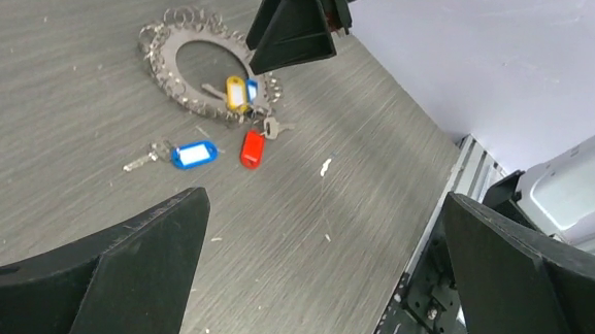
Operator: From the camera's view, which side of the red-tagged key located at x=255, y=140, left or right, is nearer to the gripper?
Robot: right
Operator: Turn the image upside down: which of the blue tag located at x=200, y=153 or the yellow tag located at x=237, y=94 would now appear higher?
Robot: the blue tag
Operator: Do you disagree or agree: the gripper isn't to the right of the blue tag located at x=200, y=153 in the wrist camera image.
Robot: disagree
